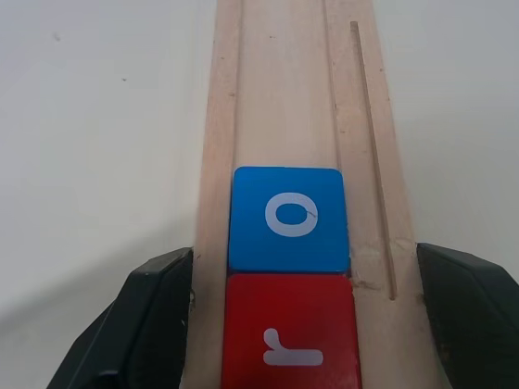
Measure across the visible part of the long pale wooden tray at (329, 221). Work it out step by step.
Real size: about 6.2 cm
Opposite edges: (198, 221), (410, 221)
Size in the image = 410 - 198 = 212 px
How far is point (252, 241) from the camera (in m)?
0.10
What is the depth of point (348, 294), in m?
0.09
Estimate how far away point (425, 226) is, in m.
0.11
